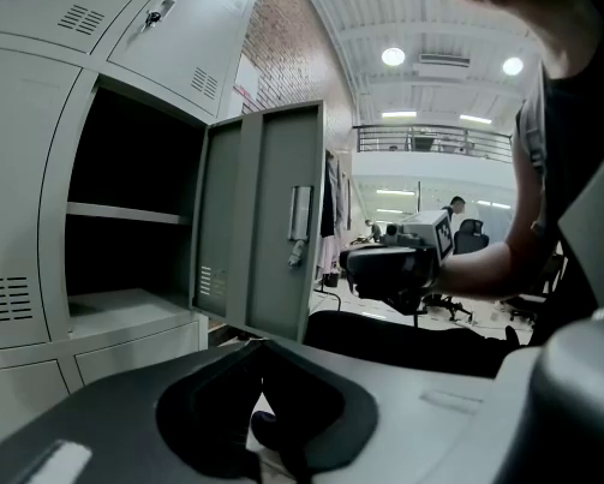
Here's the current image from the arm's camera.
The camera's distance to the locker door at (273, 233) comes out to 0.325 metres.
Going straight from the locker door at (273, 233) to point (251, 309) covers 0.156 metres.
Seen from the camera, point (265, 269) lies at a depth of 0.327 metres.
From the lens, the vertical handle at (298, 226) is about 0.307 metres away.
From the viewpoint of this photo, point (305, 205) is 0.304 metres away.
